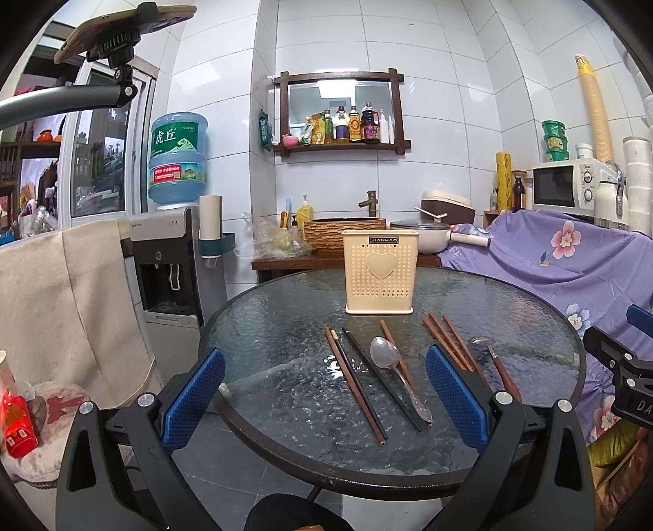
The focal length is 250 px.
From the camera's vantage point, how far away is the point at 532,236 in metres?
0.84

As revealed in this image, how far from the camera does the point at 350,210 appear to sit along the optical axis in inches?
55.45

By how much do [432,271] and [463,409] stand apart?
2.526ft

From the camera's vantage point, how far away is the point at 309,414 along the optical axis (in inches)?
9.31

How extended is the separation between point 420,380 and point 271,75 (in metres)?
1.65

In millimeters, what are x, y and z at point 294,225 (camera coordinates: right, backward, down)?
(-169, -1314, -263)

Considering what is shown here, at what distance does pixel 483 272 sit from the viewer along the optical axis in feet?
2.86

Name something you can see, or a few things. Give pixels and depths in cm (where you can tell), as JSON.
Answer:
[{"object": "basin", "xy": [326, 235], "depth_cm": 103.7}, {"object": "shiny spoon", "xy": [386, 353], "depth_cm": 31.6}, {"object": "black chopstick", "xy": [381, 380], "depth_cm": 28.5}, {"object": "round glass table", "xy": [285, 310]}, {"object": "water dispenser", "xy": [171, 261]}, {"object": "cream perforated utensil holder", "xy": [379, 271], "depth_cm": 45.5}]

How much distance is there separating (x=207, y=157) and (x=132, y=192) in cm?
40.1

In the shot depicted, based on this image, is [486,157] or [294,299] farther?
[486,157]

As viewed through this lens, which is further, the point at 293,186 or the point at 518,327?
the point at 293,186

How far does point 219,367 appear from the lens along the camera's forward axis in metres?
0.10

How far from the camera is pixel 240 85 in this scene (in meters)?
0.88

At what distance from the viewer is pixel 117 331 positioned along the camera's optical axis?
731 mm

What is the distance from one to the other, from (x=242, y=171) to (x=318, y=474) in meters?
1.10

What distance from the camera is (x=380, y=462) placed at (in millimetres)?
170

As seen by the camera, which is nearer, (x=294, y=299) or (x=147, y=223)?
(x=294, y=299)

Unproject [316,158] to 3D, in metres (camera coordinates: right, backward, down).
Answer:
(-0.053, -1.343, -0.673)
